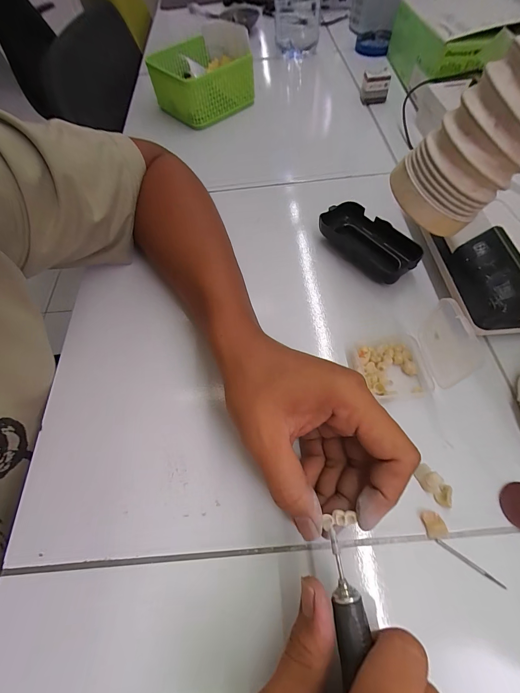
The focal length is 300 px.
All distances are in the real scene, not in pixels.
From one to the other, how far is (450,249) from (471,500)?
20.6cm

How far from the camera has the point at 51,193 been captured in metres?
0.23

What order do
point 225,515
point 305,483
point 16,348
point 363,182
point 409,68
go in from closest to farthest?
point 305,483, point 225,515, point 16,348, point 363,182, point 409,68

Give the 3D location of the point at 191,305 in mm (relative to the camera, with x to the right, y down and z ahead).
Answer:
(-62, -37, 268)

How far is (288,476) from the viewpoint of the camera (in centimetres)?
17.3

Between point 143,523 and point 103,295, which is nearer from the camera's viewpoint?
point 143,523

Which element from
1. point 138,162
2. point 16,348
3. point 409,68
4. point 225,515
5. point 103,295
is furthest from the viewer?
point 409,68

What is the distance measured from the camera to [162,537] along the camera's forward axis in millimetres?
212

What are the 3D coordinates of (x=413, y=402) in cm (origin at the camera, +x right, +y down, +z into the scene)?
(12.7, 4.6, 24.5)

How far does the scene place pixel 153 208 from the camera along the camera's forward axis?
0.942 feet

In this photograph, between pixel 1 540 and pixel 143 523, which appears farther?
pixel 1 540

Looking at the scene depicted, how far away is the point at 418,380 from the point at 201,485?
19.4 cm

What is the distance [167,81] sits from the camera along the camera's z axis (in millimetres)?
453

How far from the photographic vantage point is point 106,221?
267 mm

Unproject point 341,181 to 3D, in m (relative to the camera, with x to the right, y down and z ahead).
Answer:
(0.111, -0.224, 0.401)

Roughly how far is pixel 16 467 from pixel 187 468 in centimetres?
17.3

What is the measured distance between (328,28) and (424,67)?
430mm

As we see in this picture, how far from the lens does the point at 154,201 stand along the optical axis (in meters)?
0.29

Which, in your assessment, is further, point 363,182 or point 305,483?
point 363,182

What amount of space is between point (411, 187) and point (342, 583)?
0.779ft

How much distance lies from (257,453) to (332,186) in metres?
0.38

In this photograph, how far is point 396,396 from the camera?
0.813 feet

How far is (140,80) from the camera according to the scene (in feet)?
2.15
